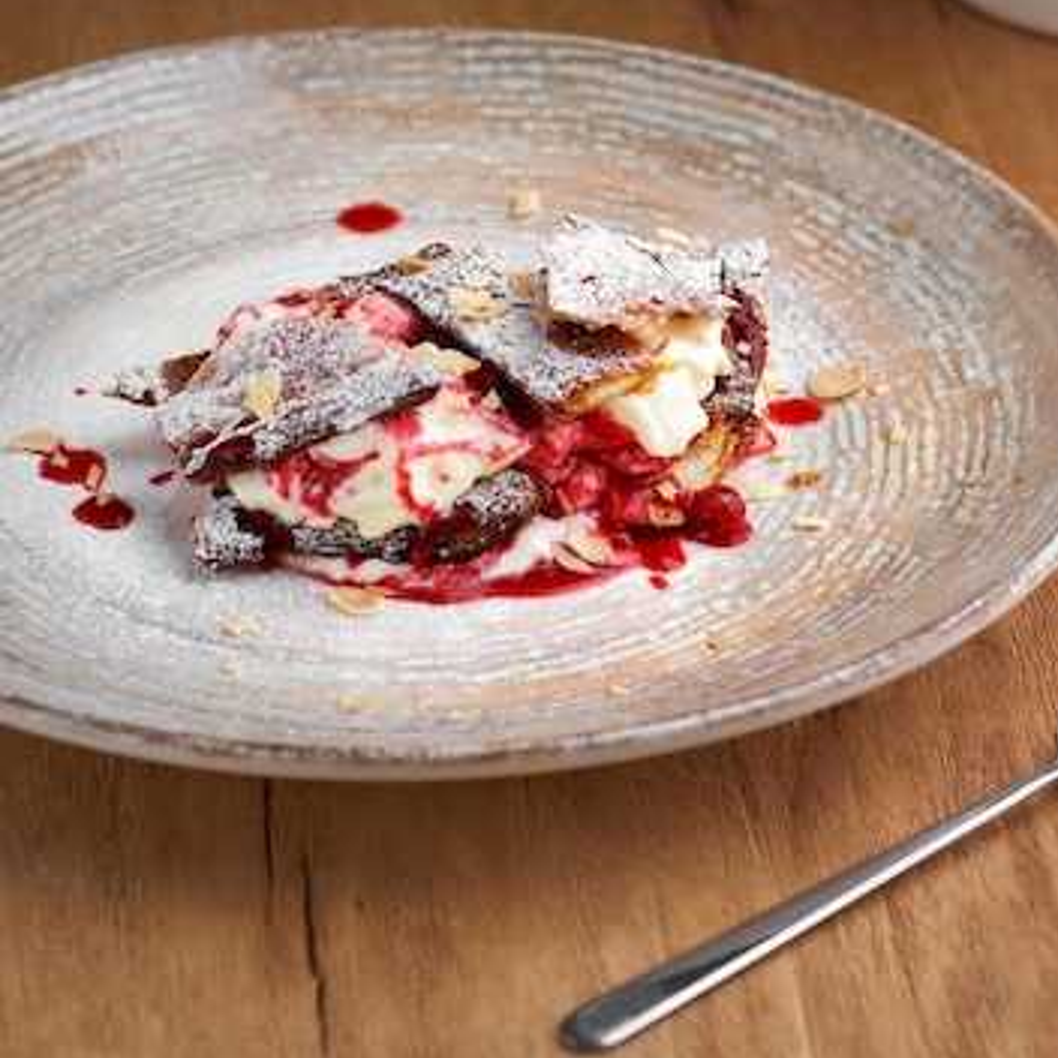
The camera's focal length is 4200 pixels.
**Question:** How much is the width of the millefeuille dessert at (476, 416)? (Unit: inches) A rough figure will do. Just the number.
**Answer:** 3

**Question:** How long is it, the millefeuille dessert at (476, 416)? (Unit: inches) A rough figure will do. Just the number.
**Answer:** 5

